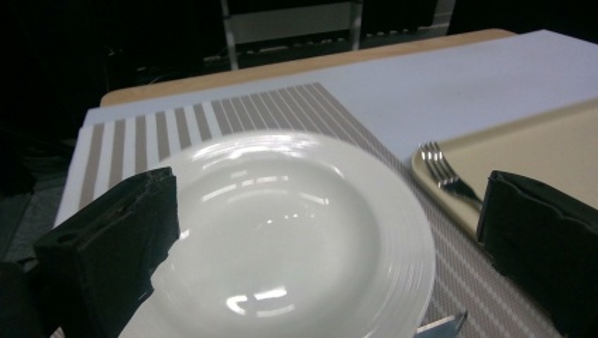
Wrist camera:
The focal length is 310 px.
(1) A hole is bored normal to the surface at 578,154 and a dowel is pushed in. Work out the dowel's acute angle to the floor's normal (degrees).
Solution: About 1 deg
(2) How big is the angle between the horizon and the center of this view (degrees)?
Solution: About 41 deg
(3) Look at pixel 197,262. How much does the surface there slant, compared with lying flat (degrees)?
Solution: About 9 deg
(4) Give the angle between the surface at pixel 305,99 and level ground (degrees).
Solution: About 1 deg
